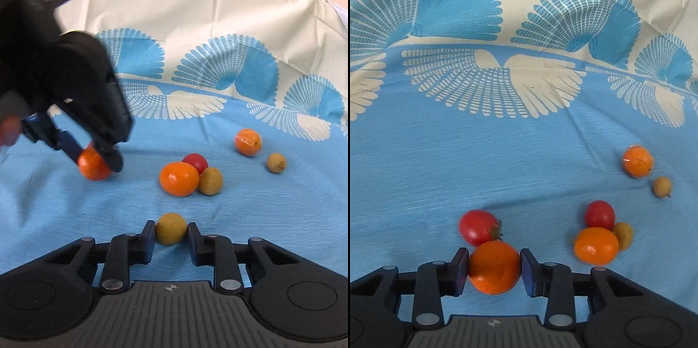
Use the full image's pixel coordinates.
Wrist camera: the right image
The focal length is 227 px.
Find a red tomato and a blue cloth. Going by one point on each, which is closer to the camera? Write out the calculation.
Red tomato: pixel (478, 227), depth ≈ 17.4 cm
Blue cloth: pixel (410, 178), depth ≈ 20.5 cm
Compare the depths: 17.4 < 20.5
Answer: red tomato
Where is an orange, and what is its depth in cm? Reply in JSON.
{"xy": [494, 267], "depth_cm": 13.4}
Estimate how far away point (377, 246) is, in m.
0.173
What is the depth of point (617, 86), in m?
0.318
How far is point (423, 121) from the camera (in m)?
0.236
